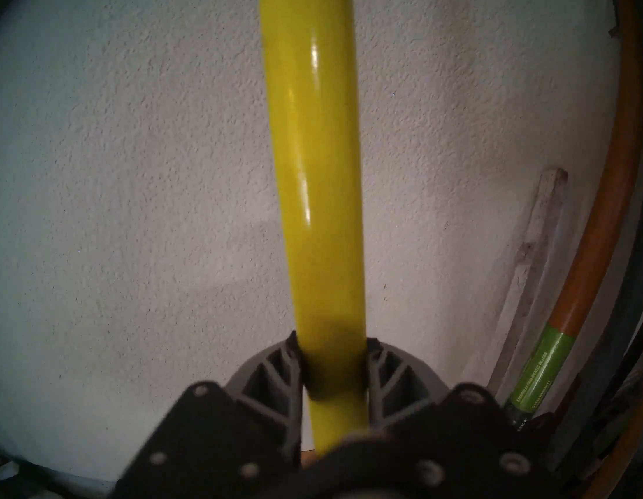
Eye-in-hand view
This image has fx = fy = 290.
(1) The spot at pixel column 282, row 90 and the spot at pixel column 493, row 223: which of them is farther from the lens?
Solution: the spot at pixel column 493, row 223
(2) The spot at pixel column 203, row 424 and the spot at pixel column 138, row 441: which of them is farther from the lens?
Solution: the spot at pixel column 138, row 441
(3) The spot at pixel column 405, row 102 and the spot at pixel column 463, row 357: which of them is farther from the lens?
Solution: the spot at pixel column 463, row 357
